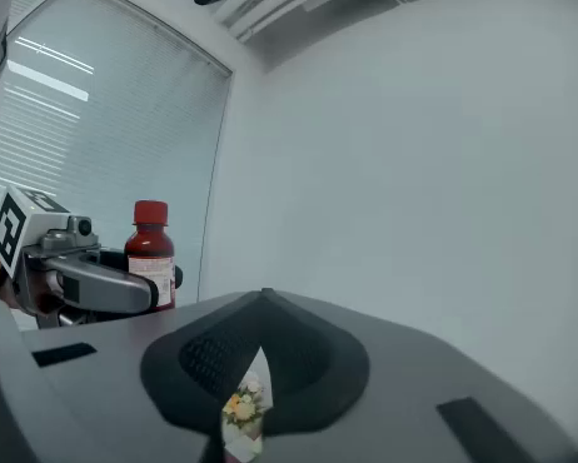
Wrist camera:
Q1. Of the point at [252, 177] and the point at [128, 300], which has the smaller depth?
[A] the point at [252, 177]
[B] the point at [128, 300]
A1. [B]

Q2. how far away is the point at [318, 35] from the camera in this shot
[A] 875 millimeters
[B] 1704 millimeters
A2. [A]

Q3. Looking at this photo, is the point at [275, 154] farther from the camera than the point at [119, 210]?
[A] Yes
[B] No
A3. [A]

Q4. Is the point at [407, 127] further away from the camera than the point at [253, 332]?
[A] No
[B] Yes
A4. [B]

